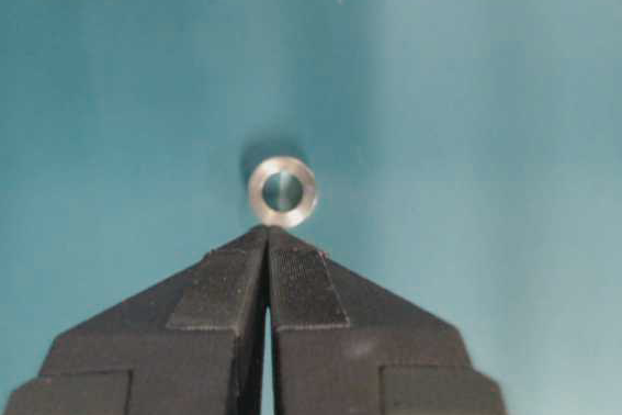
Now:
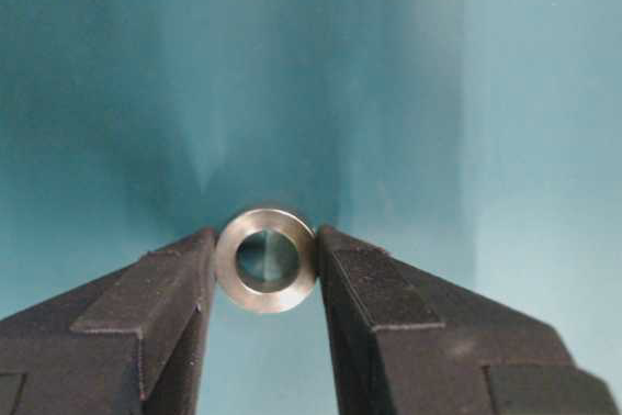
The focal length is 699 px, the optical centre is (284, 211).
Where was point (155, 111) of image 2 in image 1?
[211, 95]
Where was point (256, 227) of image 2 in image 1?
[274, 170]
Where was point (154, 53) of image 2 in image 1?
[211, 58]
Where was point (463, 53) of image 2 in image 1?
[409, 61]
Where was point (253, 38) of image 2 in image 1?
[275, 50]
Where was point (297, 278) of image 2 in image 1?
[301, 204]
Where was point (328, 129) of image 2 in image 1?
[322, 108]
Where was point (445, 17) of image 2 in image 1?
[398, 38]
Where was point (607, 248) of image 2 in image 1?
[506, 190]
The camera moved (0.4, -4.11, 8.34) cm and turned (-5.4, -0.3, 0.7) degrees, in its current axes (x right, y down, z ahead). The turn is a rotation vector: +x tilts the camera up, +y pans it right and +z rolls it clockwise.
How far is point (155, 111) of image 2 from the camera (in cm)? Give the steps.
In image 1: (211, 95)
Lens distortion: small
Corrected for the turn = (211, 95) rotated by (5.4, 0.3, -0.7) degrees = (211, 27)
Disparity in y = 27 − 111 = -84 px
Pixels from centre = 27 − 211 = -184 px
Depth = (focal length × move down − pixels from centre × move ahead) ÷ disparity = (699 × (-4.11) − (-184) × 8.34) ÷ (-84) = (-2872.89 − (-1534.56)) ÷ (-84) = -1338.33 ÷ (-84) = 15.9 cm
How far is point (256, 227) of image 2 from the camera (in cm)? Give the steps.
In image 1: (274, 170)
Lens distortion: small
Corrected for the turn = (274, 170) rotated by (5.4, 0.3, -0.7) degrees = (277, 103)
Disparity in y = 103 − 227 = -124 px
Pixels from centre = 103 − 211 = -108 px
Depth = (focal length × move down − pixels from centre × move ahead) ÷ disparity = (699 × (-4.11) − (-108) × 8.34) ÷ (-124) = (-2872.89 − (-900.72)) ÷ (-124) = -1972.17 ÷ (-124) = 15.9 cm
